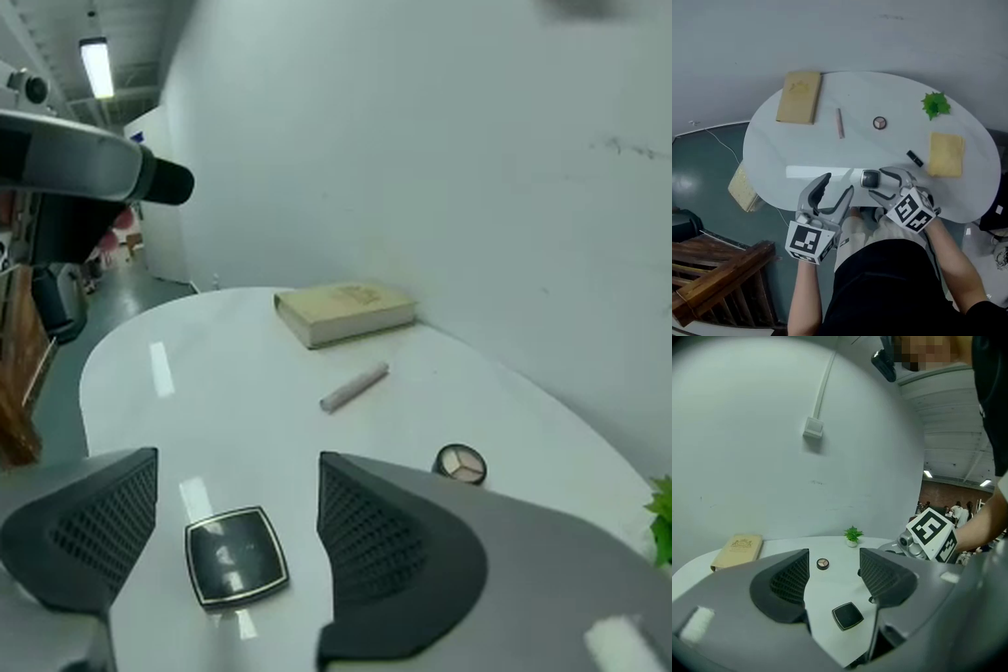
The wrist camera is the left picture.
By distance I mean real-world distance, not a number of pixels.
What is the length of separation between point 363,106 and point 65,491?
0.68 m

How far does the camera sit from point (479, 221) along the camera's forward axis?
1.357 feet

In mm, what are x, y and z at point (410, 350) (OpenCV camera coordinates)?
(118, 24, 467)

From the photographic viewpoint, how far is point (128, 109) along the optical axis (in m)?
2.54

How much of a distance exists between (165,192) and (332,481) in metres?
0.16

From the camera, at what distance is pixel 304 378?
384mm

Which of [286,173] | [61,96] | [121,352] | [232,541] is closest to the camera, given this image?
[232,541]

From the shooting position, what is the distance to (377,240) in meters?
0.59

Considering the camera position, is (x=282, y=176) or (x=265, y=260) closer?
(x=282, y=176)

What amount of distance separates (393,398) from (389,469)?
284 mm

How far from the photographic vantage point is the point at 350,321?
464 mm

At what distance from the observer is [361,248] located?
0.63 m

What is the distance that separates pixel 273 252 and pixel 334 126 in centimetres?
52.3

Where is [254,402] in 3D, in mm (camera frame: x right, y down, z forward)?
(-96, 83, 329)

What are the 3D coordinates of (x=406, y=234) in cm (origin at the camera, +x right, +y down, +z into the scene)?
(13.8, -18.6, 52.9)

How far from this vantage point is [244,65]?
2.394 feet

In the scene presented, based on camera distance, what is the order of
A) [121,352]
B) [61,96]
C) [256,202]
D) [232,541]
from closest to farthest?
[232,541], [121,352], [256,202], [61,96]

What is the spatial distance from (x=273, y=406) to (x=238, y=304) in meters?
0.33

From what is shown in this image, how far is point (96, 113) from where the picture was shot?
88.87 inches

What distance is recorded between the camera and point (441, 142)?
0.41 m

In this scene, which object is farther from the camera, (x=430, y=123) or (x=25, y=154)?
(x=430, y=123)

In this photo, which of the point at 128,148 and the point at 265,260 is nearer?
the point at 128,148

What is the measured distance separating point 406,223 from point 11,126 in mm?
556
